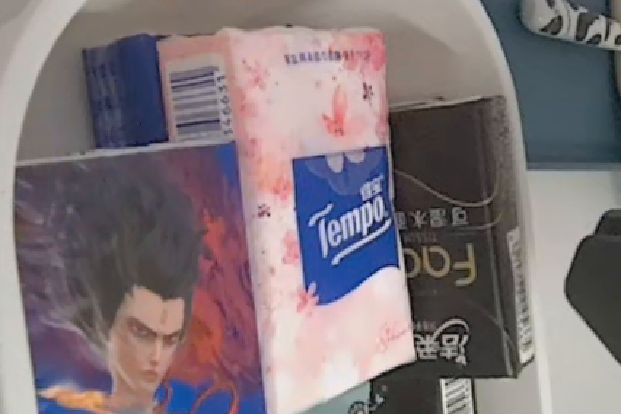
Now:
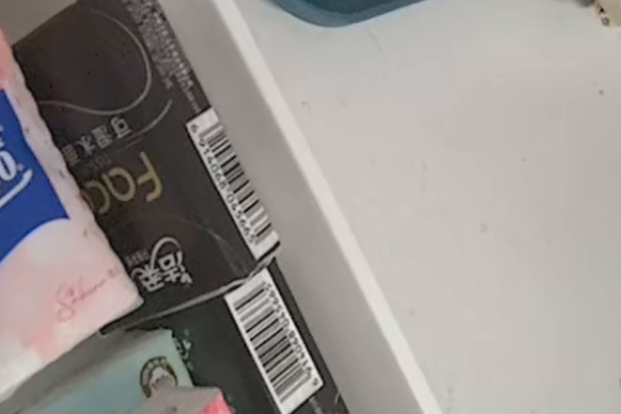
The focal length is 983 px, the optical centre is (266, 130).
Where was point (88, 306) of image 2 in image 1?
[392, 348]
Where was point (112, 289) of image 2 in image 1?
[405, 342]
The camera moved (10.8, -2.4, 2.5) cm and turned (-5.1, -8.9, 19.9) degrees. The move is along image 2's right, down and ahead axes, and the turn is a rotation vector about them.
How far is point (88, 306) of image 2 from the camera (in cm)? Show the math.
In image 1: (392, 348)
Lens distortion: small, but non-square pixels can throw off triangulation
Estimated depth: about 19.6 cm
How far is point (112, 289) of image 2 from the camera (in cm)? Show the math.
In image 1: (405, 342)
Lens distortion: small, but non-square pixels can throw off triangulation
Estimated depth: about 20.1 cm
